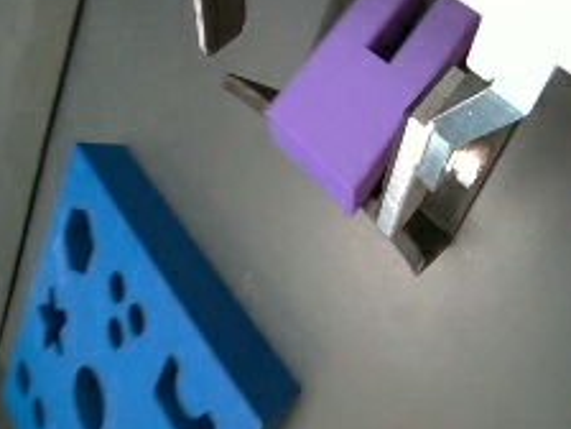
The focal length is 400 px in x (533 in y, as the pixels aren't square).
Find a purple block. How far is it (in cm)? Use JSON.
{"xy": [337, 118], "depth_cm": 18.1}
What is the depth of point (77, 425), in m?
0.330
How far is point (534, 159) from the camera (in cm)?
20.1
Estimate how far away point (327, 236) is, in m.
0.262
